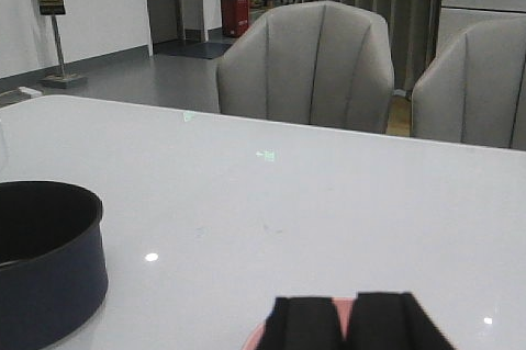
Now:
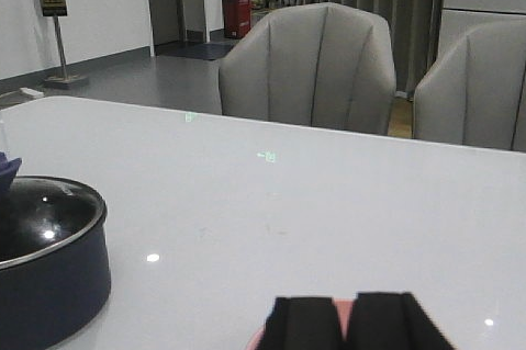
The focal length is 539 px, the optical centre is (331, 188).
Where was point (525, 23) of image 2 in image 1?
[523, 21]
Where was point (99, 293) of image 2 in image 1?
[95, 293]
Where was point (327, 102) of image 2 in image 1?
[326, 101]
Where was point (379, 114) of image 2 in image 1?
[377, 113]
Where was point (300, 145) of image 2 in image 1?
[298, 144]
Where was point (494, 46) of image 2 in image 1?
[493, 44]
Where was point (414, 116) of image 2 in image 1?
[412, 115]
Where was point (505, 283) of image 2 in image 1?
[504, 282]
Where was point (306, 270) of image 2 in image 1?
[304, 269]
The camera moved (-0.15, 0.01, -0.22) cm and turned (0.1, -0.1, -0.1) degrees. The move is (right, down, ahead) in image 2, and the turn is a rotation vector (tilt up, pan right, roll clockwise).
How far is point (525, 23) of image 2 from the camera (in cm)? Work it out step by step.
Same point in image 1: (523, 21)
Lens distortion: small
Without the rotation = (523, 21) rotated by (-0.1, 0.1, 0.1) degrees = (524, 22)
Shift in x = 524 - 525 = -1 px, too small to triangulate
Depth by eye ≈ 127.8 cm
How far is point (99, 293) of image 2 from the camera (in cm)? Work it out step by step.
Same point in image 1: (95, 293)
Lens distortion: small
Without the rotation = (95, 293) rotated by (-0.1, 0.1, 0.1) degrees = (96, 293)
Shift in x = 96 - 99 = -3 px, too small to triangulate
Depth by eye ≈ 47.5 cm
